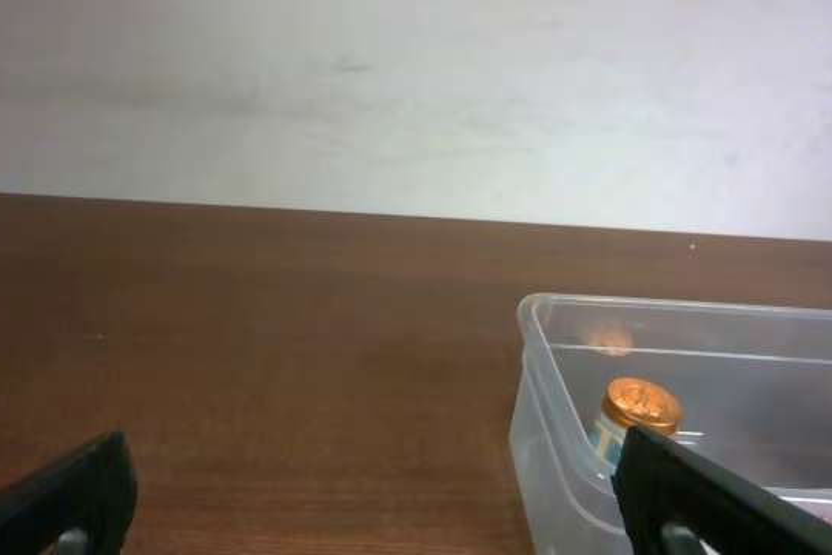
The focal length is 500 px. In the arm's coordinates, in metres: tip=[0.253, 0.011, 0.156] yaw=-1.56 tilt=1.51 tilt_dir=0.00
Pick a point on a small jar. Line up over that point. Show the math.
Small jar: at (637, 403)
Going straight down, the gripper lands: below the picture
Offset right in the picture ≈ 0.155 m
Offset up in the picture ≈ 0.146 m
Picture right, in the arm's axes = (cos(yaw), sin(yaw)) = (cos(-1.56), sin(-1.56)) = (0.011, -1.000)
Picture up, in the arm's axes = (-sin(yaw), cos(yaw)) = (1.000, 0.011)
Move = offset right · picture right + offset up · picture up = 0.155 · (0.011, -1.000) + 0.146 · (1.000, 0.011) = (0.148, -0.153) m
New position = tip + move = (0.253, 0.011) + (0.148, -0.153) = (0.401, -0.142) m
Distance to move = √(0.148² + (-0.153)²) = 0.213 m
Lined up before moving (within 0.02 m)? 0.213 ≥ 0.02, so no
